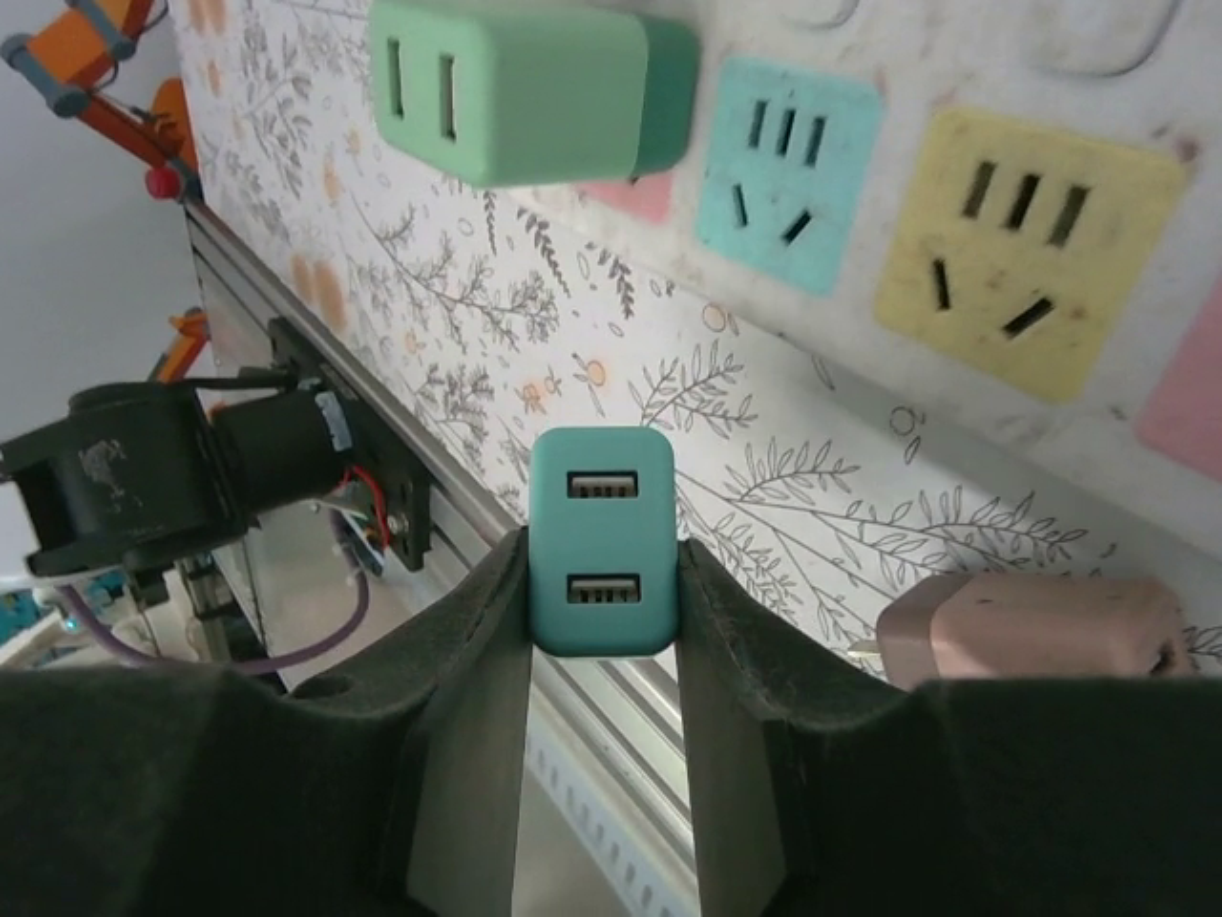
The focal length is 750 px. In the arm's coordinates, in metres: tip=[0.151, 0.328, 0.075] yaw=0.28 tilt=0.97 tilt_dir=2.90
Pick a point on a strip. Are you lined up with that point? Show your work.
Strip: pixel (898, 48)
Spot straight below the gripper: (806, 467)
Gap right in the picture ≈ 0.030 m
Gap up in the picture ≈ 0.088 m
Picture right, in the arm's axes = (cos(yaw), sin(yaw)) = (cos(0.28), sin(0.28)) = (0.961, 0.276)
Picture up, in the arm's axes = (-sin(yaw), cos(yaw)) = (-0.276, 0.961)
Move = gap right * picture right + gap up * picture up = 0.030 * (0.961, 0.276) + 0.088 * (-0.276, 0.961) = (0.005, 0.093) m
New position = tip + move = (0.151, 0.328) + (0.005, 0.093) = (0.156, 0.421) m
Length of the move = sqrt(0.005^2 + 0.093^2) = 0.093 m
Lined up (within 0.02 m)? 0.093 >= 0.02, so no
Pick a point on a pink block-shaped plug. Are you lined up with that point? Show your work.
Pink block-shaped plug: pixel (1032, 631)
Spot straight below the gripper: (806, 467)
Gap right in the picture ≈ 0.065 m
Gap up in the picture ≈ 0.000 m
Picture right, in the arm's axes = (cos(yaw), sin(yaw)) = (cos(0.28), sin(0.28)) = (0.961, 0.276)
Picture up, in the arm's axes = (-sin(yaw), cos(yaw)) = (-0.276, 0.961)
Move = gap right * picture right + gap up * picture up = 0.065 * (0.961, 0.276) + 0.000 * (-0.276, 0.961) = (0.062, 0.018) m
New position = tip + move = (0.151, 0.328) + (0.062, 0.018) = (0.213, 0.346) m
Length of the move = sqrt(0.062^2 + 0.018^2) = 0.065 m
Lined up (within 0.02 m)? 0.065 >= 0.02, so no
